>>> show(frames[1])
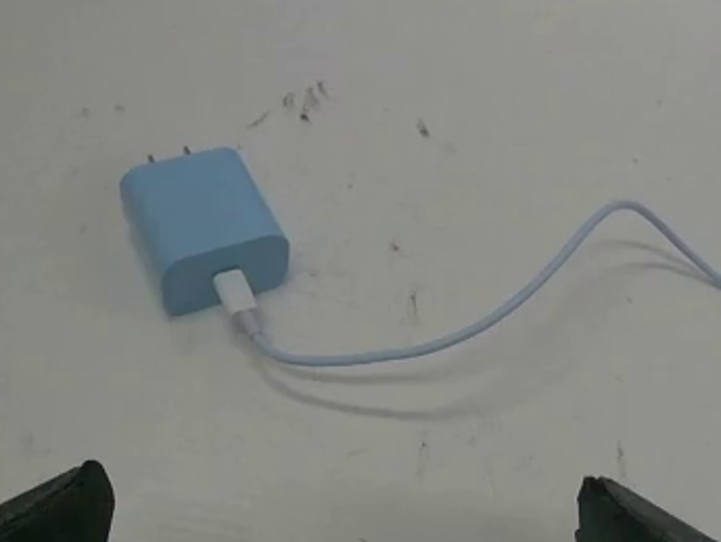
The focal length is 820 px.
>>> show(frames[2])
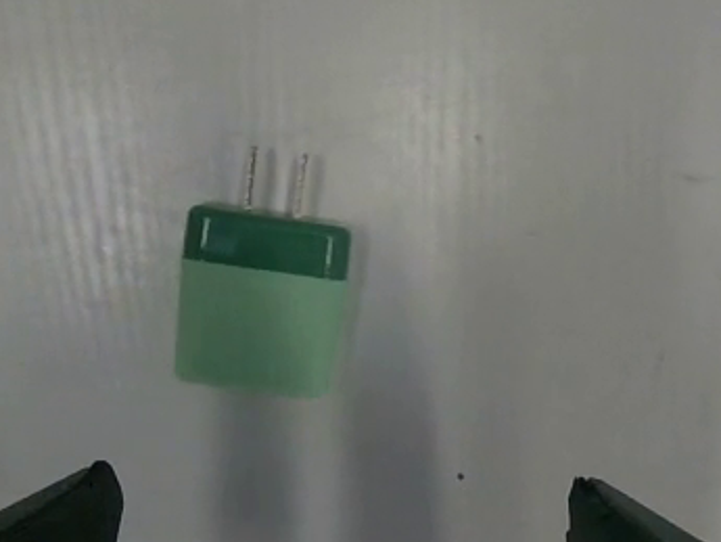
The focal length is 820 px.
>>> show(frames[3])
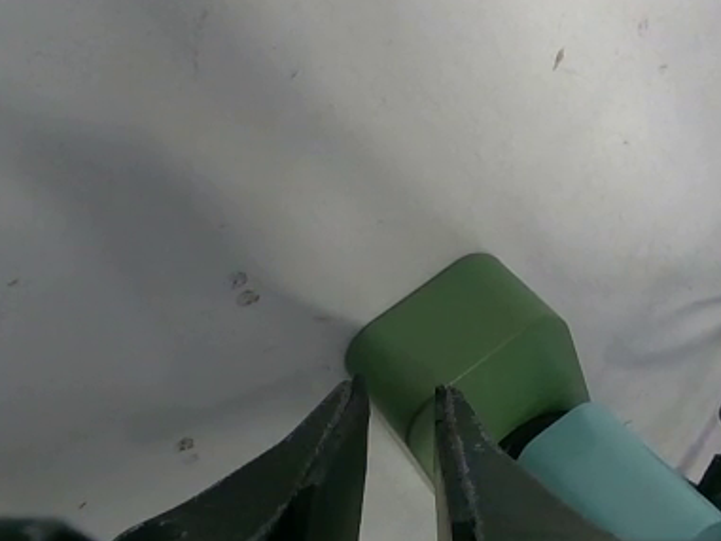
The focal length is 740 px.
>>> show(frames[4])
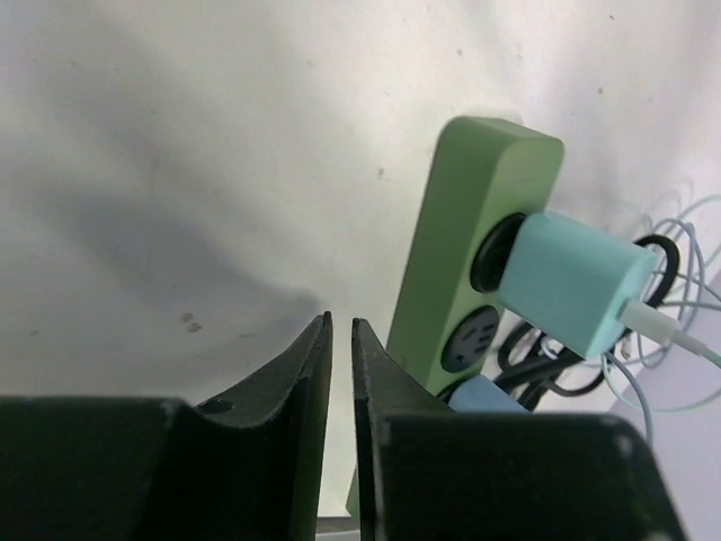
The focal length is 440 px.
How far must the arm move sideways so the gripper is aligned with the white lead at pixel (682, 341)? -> 11.2 centimetres right to line up with the white lead at pixel (682, 341).
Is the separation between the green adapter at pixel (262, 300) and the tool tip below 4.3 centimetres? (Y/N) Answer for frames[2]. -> N
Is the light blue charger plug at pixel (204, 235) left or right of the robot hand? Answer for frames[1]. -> Looks like left.
